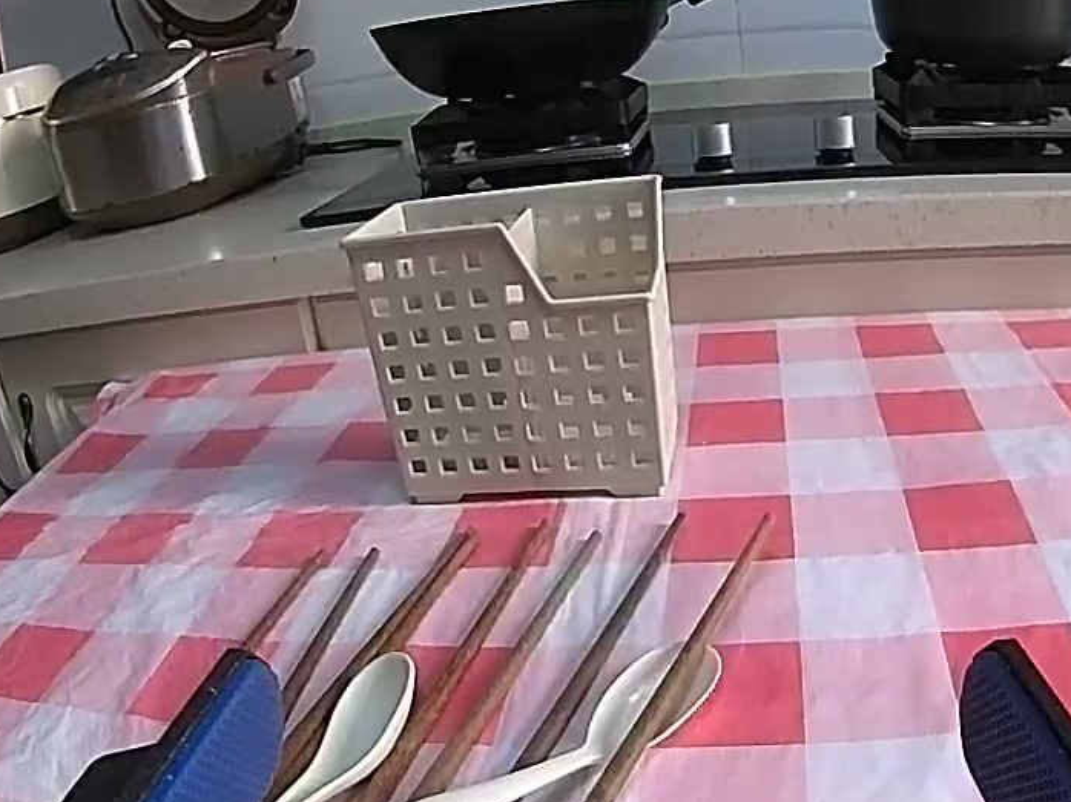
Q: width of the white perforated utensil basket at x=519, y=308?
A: Just about 6 in.
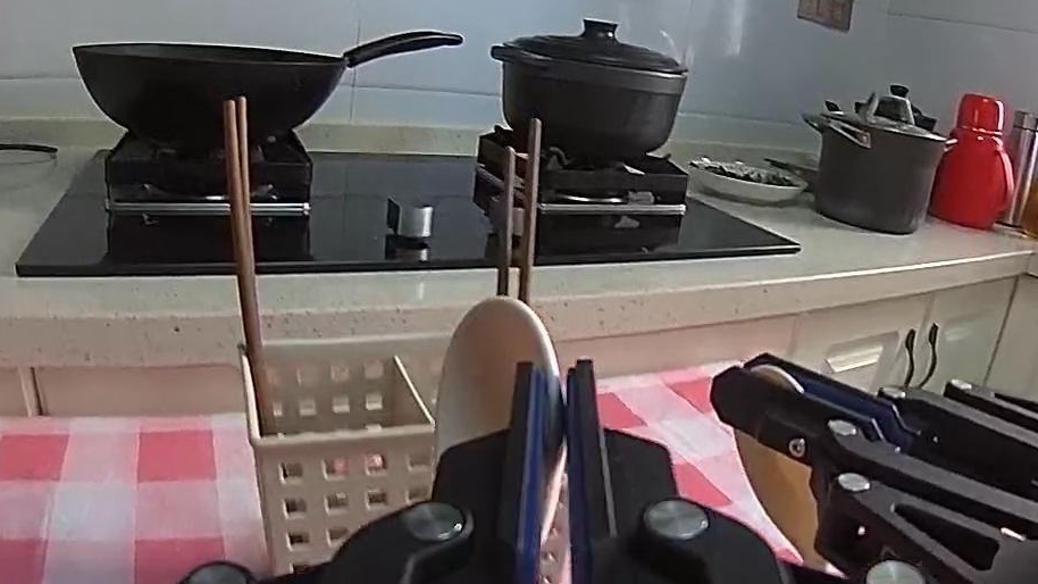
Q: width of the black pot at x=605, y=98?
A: Just about 6 in.
